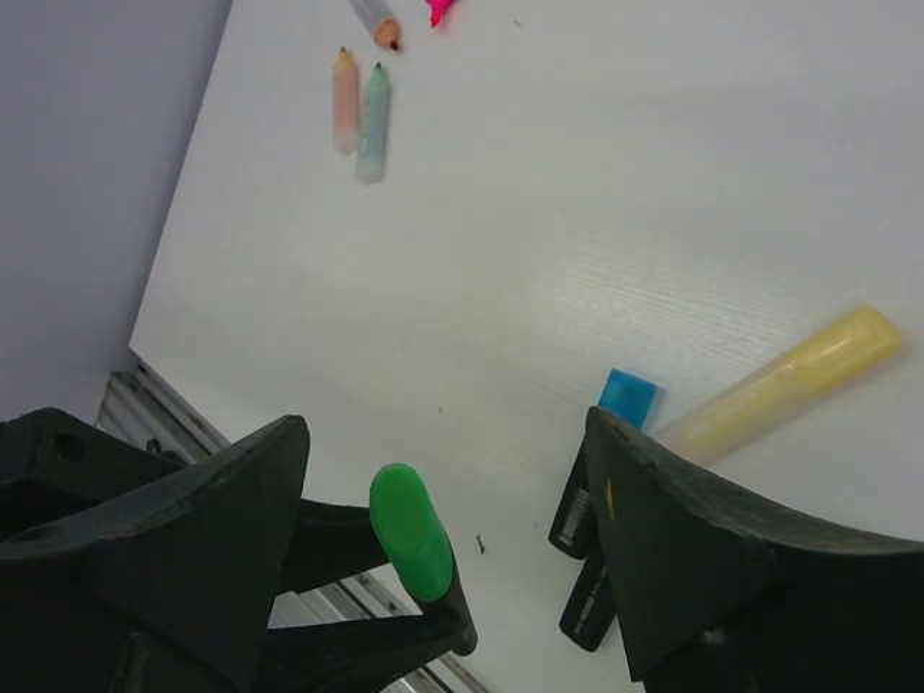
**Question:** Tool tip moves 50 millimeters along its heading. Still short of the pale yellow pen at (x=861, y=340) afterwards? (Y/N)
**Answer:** Y.

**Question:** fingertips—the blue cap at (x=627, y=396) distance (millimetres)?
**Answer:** Distance from the claw tips to the blue cap at (x=627, y=396) is estimated at 174 millimeters.

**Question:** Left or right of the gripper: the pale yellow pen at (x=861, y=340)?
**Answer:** Compared with the jaws, the pale yellow pen at (x=861, y=340) is off to the right.

